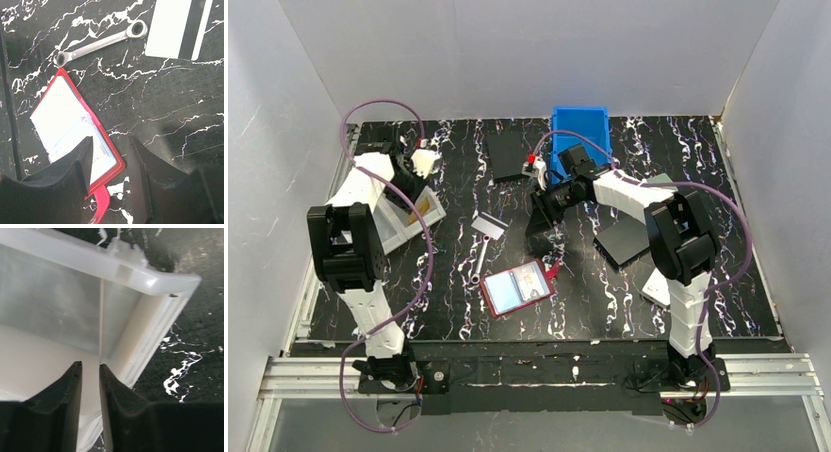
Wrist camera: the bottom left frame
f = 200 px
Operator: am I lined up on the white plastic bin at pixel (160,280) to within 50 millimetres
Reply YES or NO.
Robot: NO
